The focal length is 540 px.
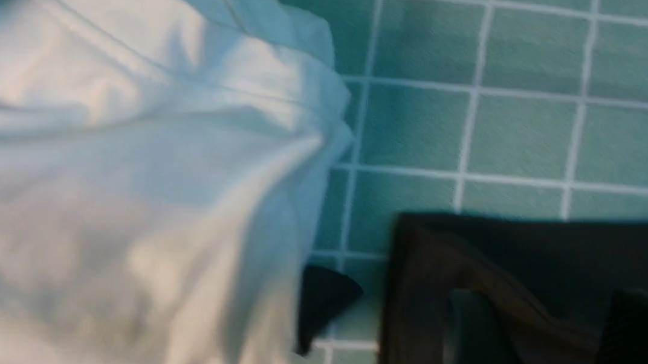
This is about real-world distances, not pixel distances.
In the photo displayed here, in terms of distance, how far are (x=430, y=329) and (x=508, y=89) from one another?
0.107 meters

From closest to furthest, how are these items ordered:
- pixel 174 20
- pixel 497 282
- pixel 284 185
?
1. pixel 174 20
2. pixel 284 185
3. pixel 497 282

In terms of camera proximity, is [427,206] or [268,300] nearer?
[268,300]

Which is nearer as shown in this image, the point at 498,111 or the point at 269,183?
the point at 269,183

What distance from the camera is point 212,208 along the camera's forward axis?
0.149m

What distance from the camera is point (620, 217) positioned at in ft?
0.764

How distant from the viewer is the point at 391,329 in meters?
0.224

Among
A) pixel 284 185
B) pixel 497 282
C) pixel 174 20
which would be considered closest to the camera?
pixel 174 20

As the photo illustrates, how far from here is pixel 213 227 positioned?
0.149 metres

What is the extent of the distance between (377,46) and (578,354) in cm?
15.4

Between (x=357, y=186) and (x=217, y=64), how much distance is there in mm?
95

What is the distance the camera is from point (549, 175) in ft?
0.766

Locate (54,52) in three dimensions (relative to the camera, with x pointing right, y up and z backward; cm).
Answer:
(-6.6, 3.2, -13.7)

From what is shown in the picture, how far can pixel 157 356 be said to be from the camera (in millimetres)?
149

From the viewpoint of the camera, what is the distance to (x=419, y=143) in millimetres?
231

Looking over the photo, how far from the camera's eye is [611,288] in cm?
22.6

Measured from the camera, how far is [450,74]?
233 millimetres

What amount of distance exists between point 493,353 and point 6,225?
11.4 centimetres

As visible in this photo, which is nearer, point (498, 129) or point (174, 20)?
point (174, 20)

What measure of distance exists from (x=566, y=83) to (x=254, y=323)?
169 millimetres

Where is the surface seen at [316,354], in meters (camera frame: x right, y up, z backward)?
(-0.003, -0.072, -0.227)

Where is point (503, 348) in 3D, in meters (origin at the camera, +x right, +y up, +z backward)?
(0.030, -0.028, -0.090)

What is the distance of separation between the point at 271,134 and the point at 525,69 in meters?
0.132
